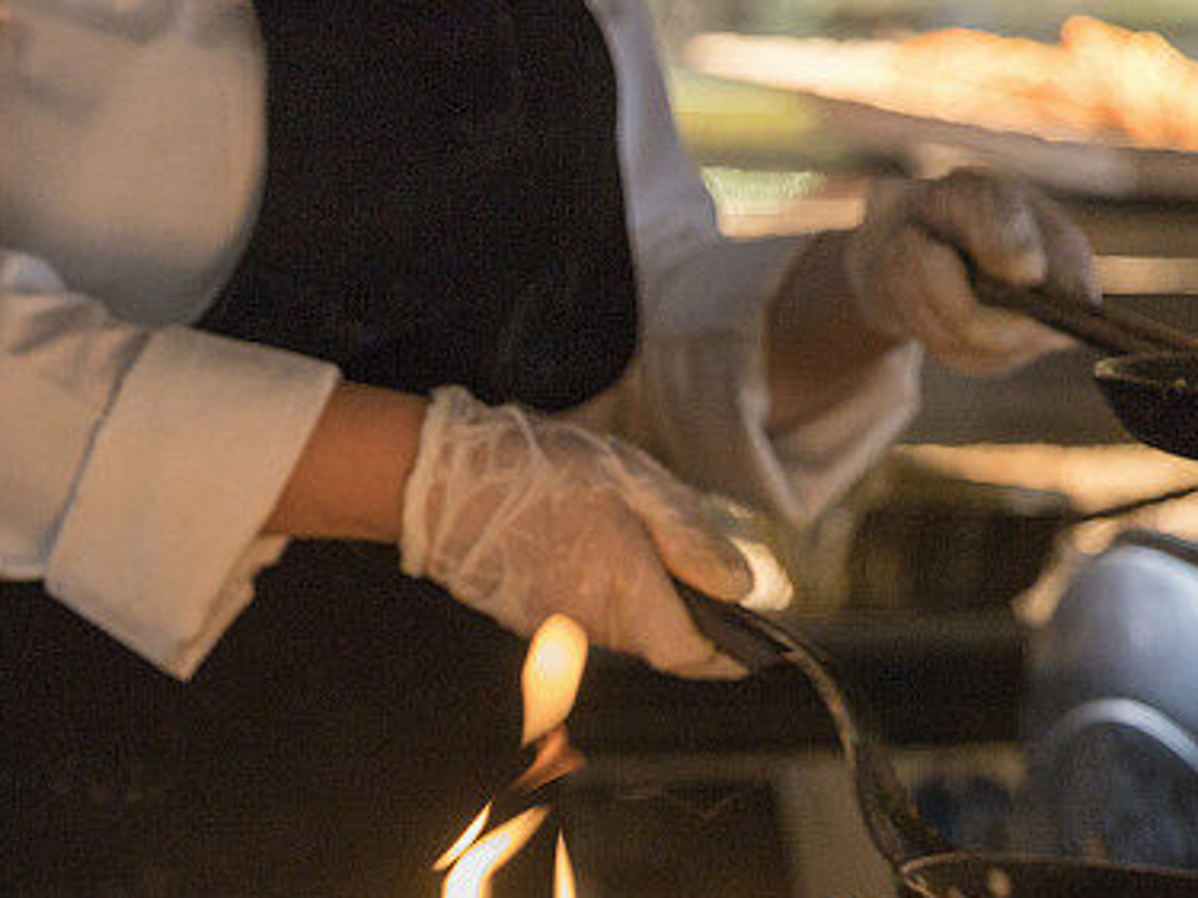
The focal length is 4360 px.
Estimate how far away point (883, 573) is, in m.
2.43
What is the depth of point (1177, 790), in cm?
194.1
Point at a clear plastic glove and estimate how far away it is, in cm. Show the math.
Location: (563, 532)
Edge pixels: (416, 458), (739, 669)
Size in pixels = sqrt((739 - 416)**2 + (669 - 458)**2) = 386 px
Real size ~ 14.4 cm
Depth = focal length * real size / size in pixels = 4360 * 14.4 / 386 = 162.7 cm
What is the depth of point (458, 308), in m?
1.81
